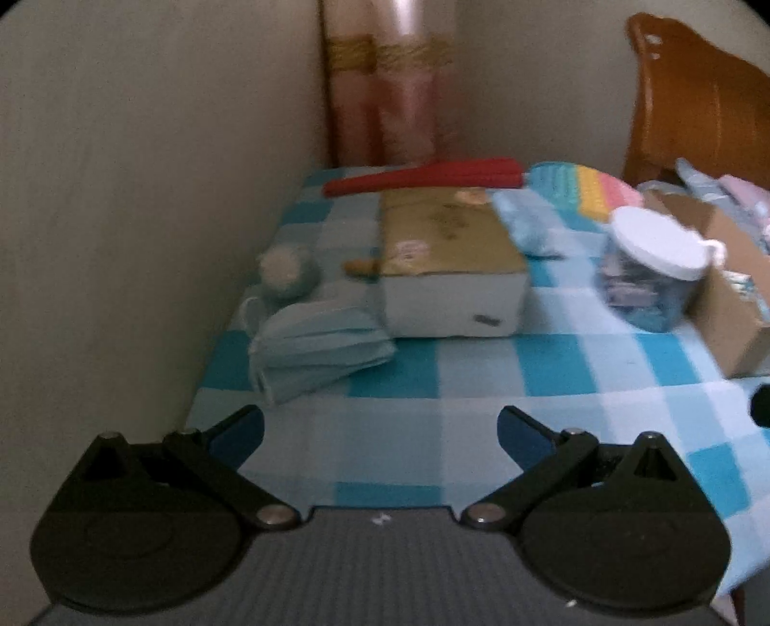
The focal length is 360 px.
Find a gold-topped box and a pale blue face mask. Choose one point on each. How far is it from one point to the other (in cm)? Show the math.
Gold-topped box: at (450, 260), depth ≈ 21.0 cm
Pale blue face mask: at (317, 352), depth ≈ 20.3 cm
Difference in the image plane ≈ 9.4 cm
Depth difference = 21.0 - 20.3 = 0.7 cm
Distance = √(difference in the image plane² + depth difference²) = √(9.4² + 0.7²) = 9.4 cm
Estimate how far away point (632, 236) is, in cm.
21.9
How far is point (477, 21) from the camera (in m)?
0.77
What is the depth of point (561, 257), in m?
0.32
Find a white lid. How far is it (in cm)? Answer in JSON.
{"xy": [659, 239], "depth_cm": 21.7}
